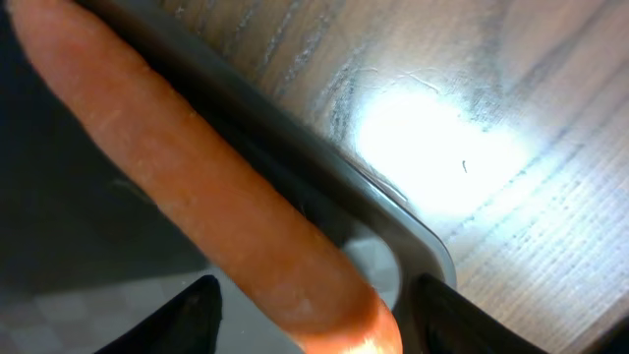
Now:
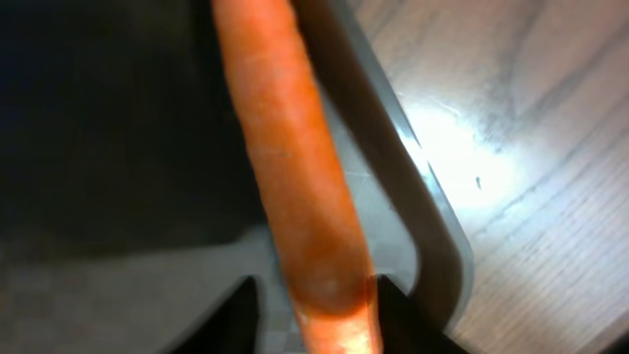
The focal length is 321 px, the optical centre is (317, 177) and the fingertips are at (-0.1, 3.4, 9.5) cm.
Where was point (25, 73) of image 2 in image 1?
out of view
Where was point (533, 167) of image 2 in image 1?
[521, 149]
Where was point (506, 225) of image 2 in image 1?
[495, 212]
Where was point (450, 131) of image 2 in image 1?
[433, 110]
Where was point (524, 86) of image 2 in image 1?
[511, 57]
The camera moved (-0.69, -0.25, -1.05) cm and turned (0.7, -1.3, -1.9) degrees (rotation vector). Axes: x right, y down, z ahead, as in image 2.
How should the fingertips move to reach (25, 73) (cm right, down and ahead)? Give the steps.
Same point in image 1: out of view, so can't triangulate
Depth by eye ≈ 8.2 cm
Right of the camera ≈ -7.6 cm
Down from the camera ≈ -2.7 cm
From the fingertips = (right, down, depth) - fingertips = (-7.6, -2.7, 8.2) - (-0.1, 3.4, 9.5) = (-7.5, -6.1, -1.3) cm
Between the fingers? no
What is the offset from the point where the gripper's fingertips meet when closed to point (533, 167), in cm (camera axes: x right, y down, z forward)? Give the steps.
Same point in image 1: (521, 149)
Lens distortion: small
With the camera's turn undone = (521, 149) rotated by (-0.7, 1.3, 1.9) degrees = (532, 160)
Disparity in y = 160 - 167 = -7 px, too small to triangulate
Depth by eye ≈ 11.7 cm
Right of the camera = (x - centre x) × depth / focal length = (533 - 317) × 11.7 / 321 = 7.9 cm
Down from the camera = (y - centre y) × depth / focal length = (167 - 177) × 11.7 / 321 = -0.4 cm
From the fingertips = (right, down, depth) - fingertips = (7.9, -0.4, 11.7) - (-0.1, 3.4, 9.5) = (8.0, -3.8, 2.2) cm
Between the fingers? no
